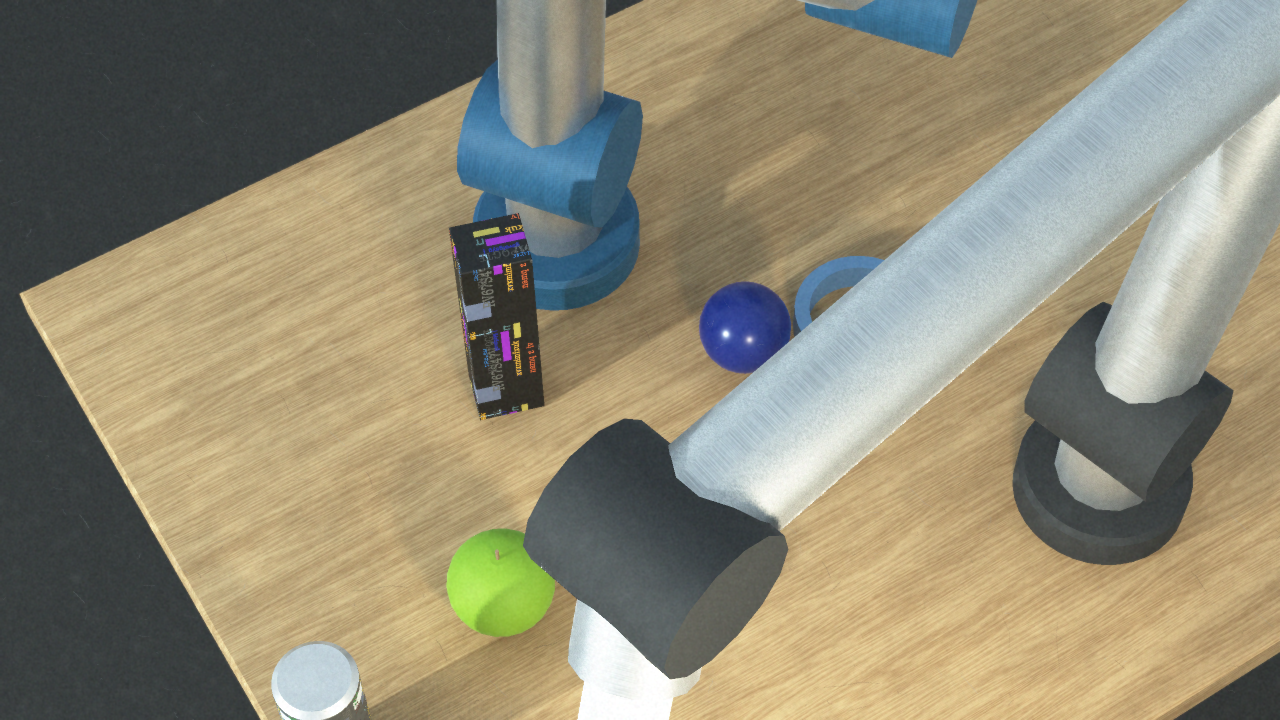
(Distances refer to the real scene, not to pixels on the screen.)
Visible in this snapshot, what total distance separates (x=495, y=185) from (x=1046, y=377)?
16.16 inches

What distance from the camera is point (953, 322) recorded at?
3.634 feet

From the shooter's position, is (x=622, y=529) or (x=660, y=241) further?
(x=660, y=241)

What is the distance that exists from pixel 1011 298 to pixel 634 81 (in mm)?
691

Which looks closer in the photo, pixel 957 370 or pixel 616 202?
pixel 957 370

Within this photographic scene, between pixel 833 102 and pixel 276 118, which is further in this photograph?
pixel 276 118

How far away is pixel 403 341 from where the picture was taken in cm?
161.4

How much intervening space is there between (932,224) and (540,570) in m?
0.431

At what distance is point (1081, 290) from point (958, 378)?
0.413 ft

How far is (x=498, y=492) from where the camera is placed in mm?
1542

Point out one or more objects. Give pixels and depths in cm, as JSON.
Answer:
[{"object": "box", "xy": [498, 315], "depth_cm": 147.3}]

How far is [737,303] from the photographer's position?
1.550 metres

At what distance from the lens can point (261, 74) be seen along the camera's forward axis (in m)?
2.943

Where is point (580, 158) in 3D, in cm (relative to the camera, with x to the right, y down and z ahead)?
(-4.1, -13.9, 150.5)

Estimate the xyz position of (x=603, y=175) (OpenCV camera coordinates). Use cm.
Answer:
(-2.6, -12.9, 152.2)

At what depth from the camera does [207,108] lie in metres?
2.910

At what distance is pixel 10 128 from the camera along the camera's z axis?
2.894 meters

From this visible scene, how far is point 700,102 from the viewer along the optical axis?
174.0 cm
